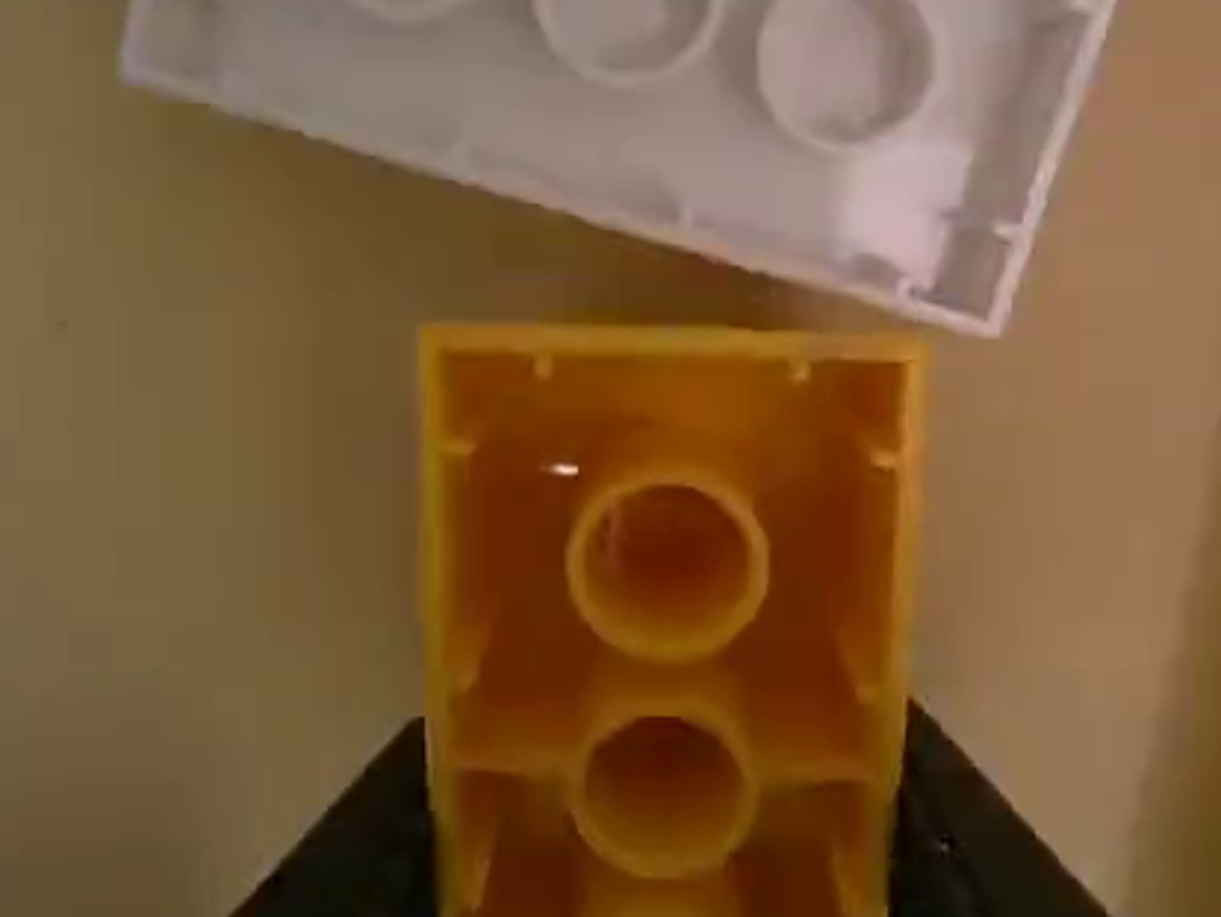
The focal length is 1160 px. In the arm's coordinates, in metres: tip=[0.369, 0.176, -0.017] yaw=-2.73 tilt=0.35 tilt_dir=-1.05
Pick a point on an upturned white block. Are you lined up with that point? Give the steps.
Upturned white block: at (620, 1)
Spot straight below the gripper: (665, 768)
Error right in the picture ≈ -0.002 m
Error up in the picture ≈ 0.060 m
Picture right, in the arm's axes = (cos(yaw), sin(yaw)) = (cos(-2.73), sin(-2.73)) = (-0.916, -0.400)
Picture up, in the arm's axes = (-sin(yaw), cos(yaw)) = (0.400, -0.916)
Move = error right × picture right + error up × picture up = -0.002 × (-0.916, -0.400) + 0.060 × (0.400, -0.916) = (0.026, -0.054) m
Target = tip + move = (0.369, 0.176) + (0.026, -0.054) = (0.395, 0.122) m
Length of the move = √(0.026² + (-0.054)²) = 0.060 m
Lined up (within 0.02 m)? 0.060 ≥ 0.02, so no
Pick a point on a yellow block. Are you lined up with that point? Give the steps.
Yellow block: at (665, 694)
Spot straight below the gripper: (665, 768)
Error right in the picture ≈ 0.000 m
Error up in the picture ≈ 0.013 m
Picture right, in the arm's axes = (cos(yaw), sin(yaw)) = (cos(-2.73), sin(-2.73)) = (-0.916, -0.400)
Picture up, in the arm's axes = (-sin(yaw), cos(yaw)) = (0.400, -0.916)
Move = error right × picture right + error up × picture up = 0.000 × (-0.916, -0.400) + 0.013 × (0.400, -0.916) = (0.005, -0.012) m
Target = tip + move = (0.369, 0.176) + (0.005, -0.012) = (0.374, 0.164) m
Length of the move = √(0.005² + (-0.012)²) = 0.013 m
Lined up (within 0.02 m)? 0.013 < 0.02, so yes
